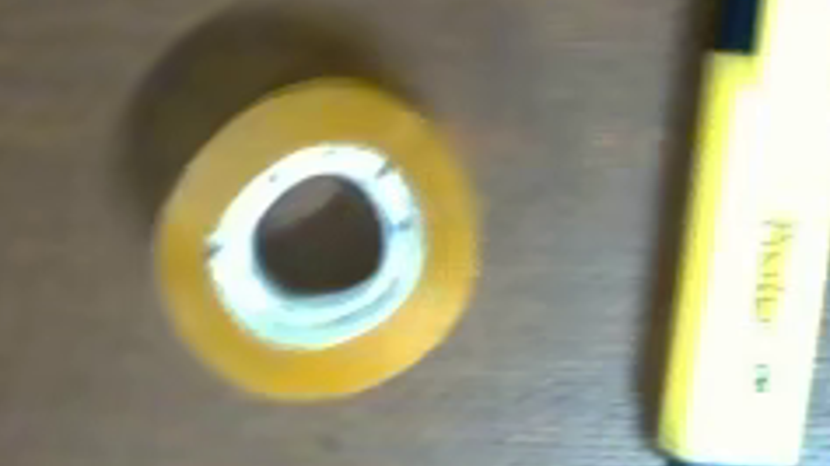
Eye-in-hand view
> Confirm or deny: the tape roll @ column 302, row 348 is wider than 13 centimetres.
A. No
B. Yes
A
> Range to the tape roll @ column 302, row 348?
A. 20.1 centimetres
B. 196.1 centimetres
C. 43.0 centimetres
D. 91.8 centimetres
A
